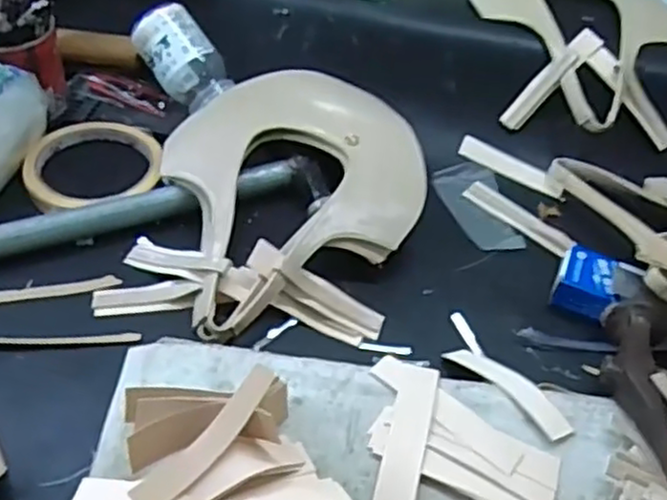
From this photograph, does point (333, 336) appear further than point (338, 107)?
No

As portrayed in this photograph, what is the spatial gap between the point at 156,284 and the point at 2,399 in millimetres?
107

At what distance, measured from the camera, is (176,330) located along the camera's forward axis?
0.426m

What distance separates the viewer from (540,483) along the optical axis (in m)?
0.350

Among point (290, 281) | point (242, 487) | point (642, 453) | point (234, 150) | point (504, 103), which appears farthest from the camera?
point (504, 103)

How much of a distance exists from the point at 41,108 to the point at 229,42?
155mm

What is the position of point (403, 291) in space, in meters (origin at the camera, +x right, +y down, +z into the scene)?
(0.046, 0.027, 0.470)

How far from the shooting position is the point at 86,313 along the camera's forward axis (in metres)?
0.426

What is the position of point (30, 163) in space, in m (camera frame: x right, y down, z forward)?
(-0.211, -0.060, 0.496)

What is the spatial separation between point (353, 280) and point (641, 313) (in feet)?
0.587

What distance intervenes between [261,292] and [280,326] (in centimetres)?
2.7

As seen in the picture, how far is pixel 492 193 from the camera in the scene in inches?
21.28

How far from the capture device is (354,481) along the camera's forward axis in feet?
1.123

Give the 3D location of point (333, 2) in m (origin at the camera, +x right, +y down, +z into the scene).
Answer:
(0.000, -0.201, 0.579)

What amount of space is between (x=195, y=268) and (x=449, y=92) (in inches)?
10.12

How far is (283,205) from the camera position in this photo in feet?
1.685

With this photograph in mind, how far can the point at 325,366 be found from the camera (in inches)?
15.21

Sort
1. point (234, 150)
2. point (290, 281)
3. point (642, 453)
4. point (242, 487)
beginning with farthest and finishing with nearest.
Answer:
point (234, 150) → point (290, 281) → point (642, 453) → point (242, 487)

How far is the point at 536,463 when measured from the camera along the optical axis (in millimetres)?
359

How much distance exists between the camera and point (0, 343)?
1.316 feet

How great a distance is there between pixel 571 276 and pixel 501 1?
9.96 inches

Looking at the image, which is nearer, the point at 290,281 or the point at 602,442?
the point at 602,442

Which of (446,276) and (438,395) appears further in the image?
(446,276)
